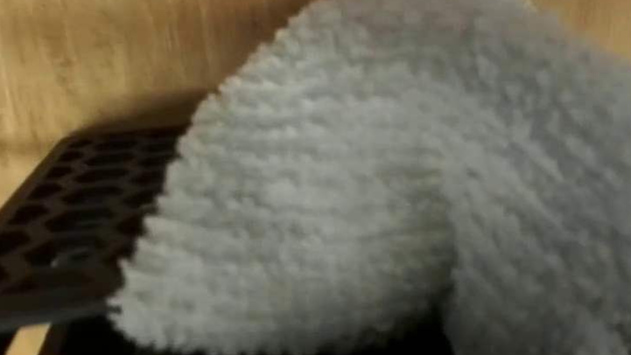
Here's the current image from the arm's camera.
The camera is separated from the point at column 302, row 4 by 0.230 m.
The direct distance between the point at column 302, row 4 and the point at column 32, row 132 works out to 0.103 m.
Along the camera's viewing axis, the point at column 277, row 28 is 0.230 m out.
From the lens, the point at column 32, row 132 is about 0.226 m away.
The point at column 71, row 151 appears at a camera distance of 0.202 m.
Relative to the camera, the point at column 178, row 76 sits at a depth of 0.229 m.
